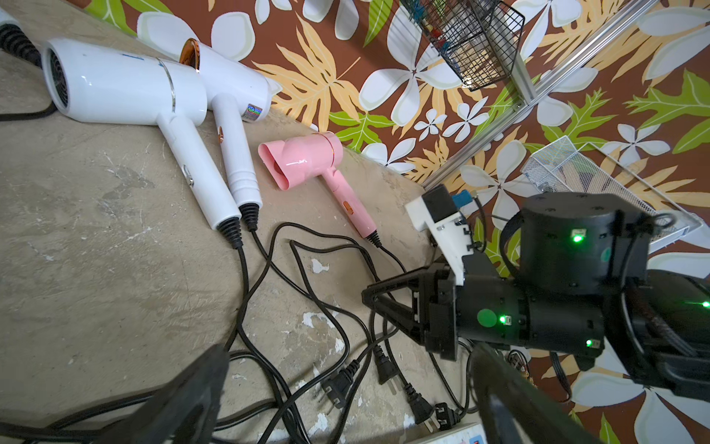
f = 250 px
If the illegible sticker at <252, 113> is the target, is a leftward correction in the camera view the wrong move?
no
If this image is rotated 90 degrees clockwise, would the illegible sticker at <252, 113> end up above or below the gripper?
above
